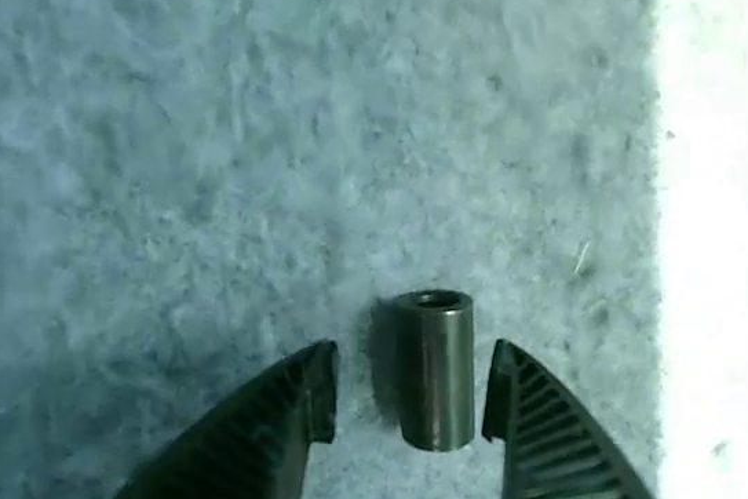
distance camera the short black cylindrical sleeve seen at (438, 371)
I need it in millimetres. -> 143 mm
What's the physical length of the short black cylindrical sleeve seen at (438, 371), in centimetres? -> 3.8 cm
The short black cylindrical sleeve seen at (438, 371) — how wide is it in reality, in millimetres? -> 18 mm
